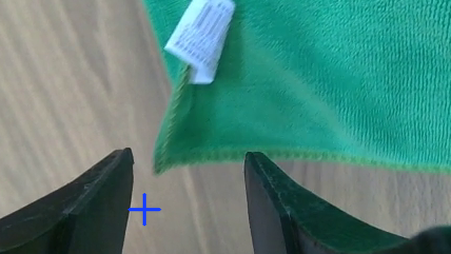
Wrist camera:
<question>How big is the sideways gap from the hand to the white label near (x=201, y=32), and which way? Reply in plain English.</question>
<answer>The left/right gap between the gripper fingers and the white label near (x=201, y=32) measures 0.5cm right.</answer>
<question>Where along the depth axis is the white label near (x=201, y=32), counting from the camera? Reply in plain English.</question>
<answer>Measured from the camera, the white label near (x=201, y=32) is 13.4cm away.</answer>
